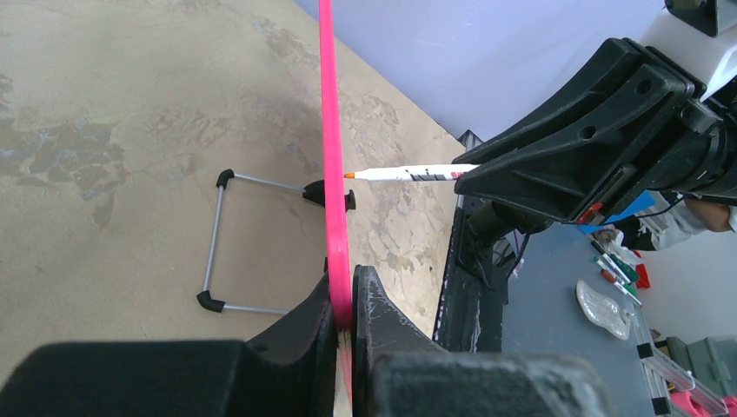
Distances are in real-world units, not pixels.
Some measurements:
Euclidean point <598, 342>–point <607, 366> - 4.5 centimeters.
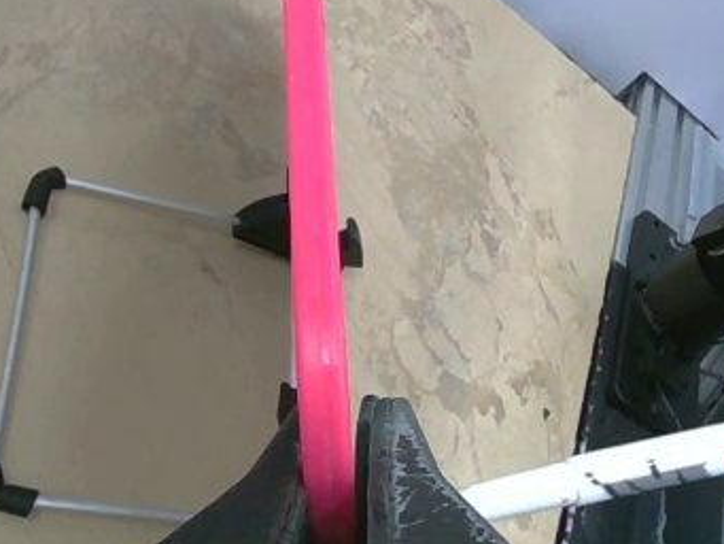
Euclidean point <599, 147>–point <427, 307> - 29.2 centimeters.
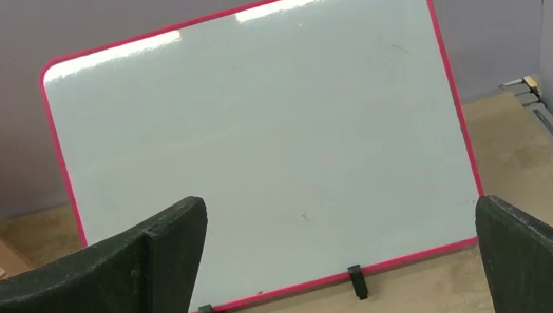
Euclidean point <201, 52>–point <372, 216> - 24.1 centimeters.
